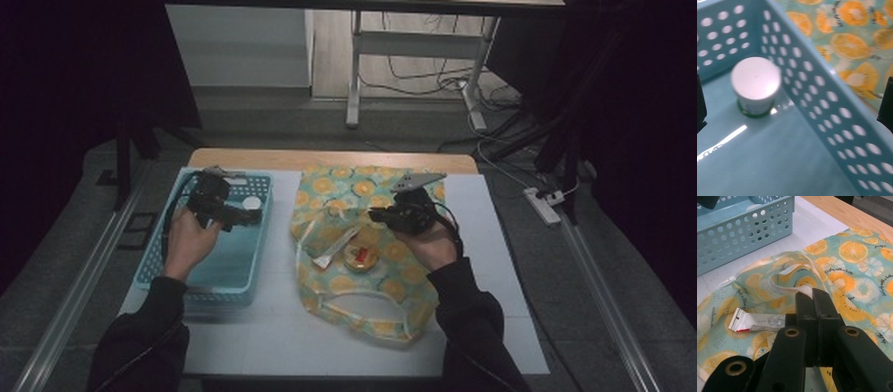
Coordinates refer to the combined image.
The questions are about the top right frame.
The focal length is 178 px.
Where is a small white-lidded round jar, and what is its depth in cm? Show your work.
Location: (756, 85)
Endpoints: (732, 86), (779, 86)
Size in pixels = 779 - 732 = 47 px
True size ≈ 3.9 cm
Distance = focal length · true size / size in pixels = 178 · 3.9 / 47 = 14.8 cm
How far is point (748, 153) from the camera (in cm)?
17.6
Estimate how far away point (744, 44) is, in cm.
19.5
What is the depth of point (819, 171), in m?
0.176
